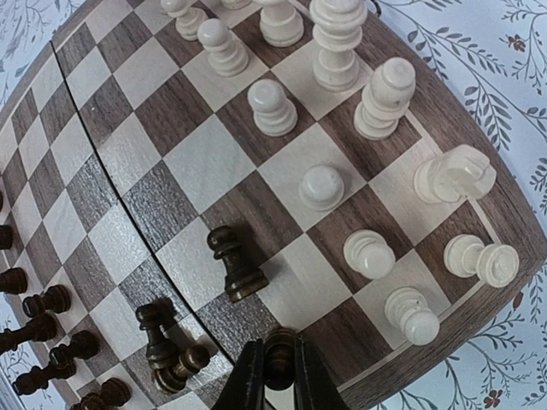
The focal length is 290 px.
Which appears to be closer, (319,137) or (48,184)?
(319,137)

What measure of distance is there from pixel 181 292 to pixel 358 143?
0.094 m

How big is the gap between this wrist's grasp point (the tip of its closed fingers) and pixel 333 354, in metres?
0.026

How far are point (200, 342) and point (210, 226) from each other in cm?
5.1

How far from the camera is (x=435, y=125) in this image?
0.102 metres

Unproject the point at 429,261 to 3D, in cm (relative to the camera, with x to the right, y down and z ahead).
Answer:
(5.9, 2.3, 10.0)

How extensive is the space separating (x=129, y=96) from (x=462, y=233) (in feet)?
0.525

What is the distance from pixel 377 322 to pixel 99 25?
0.214 meters

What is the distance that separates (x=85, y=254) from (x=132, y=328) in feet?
0.145

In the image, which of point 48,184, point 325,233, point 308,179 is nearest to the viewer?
point 308,179

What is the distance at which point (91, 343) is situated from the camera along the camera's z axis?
120mm

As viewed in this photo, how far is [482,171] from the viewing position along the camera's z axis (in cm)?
6.4

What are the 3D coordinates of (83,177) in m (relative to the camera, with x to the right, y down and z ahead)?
(-0.098, -0.013, 0.126)

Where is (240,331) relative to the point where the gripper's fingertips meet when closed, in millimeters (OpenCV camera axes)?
(-15, 0, 17)

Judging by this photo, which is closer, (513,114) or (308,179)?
(308,179)

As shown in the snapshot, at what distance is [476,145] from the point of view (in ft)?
0.322

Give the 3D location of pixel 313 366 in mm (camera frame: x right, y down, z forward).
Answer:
(11, 46, 72)

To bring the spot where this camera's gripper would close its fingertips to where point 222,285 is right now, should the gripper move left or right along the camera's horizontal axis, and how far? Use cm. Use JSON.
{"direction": "left", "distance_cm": 2.2}

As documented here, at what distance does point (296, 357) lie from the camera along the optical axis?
3.11 inches

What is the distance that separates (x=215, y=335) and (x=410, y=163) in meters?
0.104

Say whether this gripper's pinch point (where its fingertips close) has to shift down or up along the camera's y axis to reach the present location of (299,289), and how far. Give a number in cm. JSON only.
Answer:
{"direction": "up", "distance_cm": 1.9}

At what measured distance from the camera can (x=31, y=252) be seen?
0.441 ft

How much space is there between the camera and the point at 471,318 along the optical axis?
0.095 m

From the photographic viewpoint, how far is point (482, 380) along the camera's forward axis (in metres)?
0.113

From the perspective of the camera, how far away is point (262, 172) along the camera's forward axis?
11.1 centimetres

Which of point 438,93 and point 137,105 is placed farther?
point 137,105

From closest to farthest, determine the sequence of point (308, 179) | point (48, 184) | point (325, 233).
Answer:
point (308, 179) < point (325, 233) < point (48, 184)
